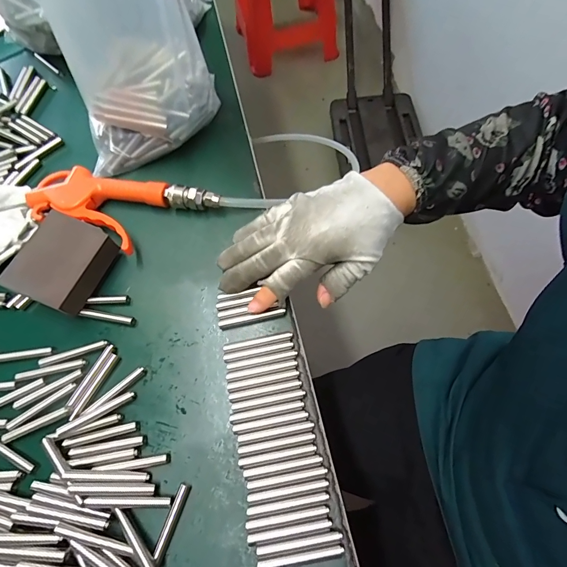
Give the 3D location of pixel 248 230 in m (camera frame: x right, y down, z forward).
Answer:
(-0.032, -0.049, 0.317)

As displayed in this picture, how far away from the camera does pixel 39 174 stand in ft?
1.282

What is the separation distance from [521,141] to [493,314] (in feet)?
3.313

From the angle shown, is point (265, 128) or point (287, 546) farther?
point (265, 128)

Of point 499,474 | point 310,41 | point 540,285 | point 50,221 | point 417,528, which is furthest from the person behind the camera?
point 310,41

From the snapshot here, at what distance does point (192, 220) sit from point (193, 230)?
0.039ft

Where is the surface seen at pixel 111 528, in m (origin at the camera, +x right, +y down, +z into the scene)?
(-0.121, 0.173, 0.242)

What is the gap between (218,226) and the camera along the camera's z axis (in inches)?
13.38

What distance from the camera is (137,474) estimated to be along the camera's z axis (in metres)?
0.254

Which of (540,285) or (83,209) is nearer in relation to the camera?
(83,209)

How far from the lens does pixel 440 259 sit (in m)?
1.159

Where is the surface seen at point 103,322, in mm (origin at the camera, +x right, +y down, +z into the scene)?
(-162, 35, 309)

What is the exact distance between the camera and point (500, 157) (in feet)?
0.925

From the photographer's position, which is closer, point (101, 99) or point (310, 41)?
point (101, 99)

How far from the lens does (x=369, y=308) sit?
3.744 ft

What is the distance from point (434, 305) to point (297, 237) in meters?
1.007

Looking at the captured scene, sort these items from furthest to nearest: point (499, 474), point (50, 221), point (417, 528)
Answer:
point (417, 528), point (50, 221), point (499, 474)

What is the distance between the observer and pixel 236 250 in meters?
0.303

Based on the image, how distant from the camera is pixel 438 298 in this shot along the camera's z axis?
115.2 centimetres

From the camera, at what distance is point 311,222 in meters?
0.278

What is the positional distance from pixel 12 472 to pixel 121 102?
0.329 meters

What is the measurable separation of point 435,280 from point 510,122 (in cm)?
94.6

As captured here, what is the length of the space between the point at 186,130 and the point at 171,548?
1.193ft
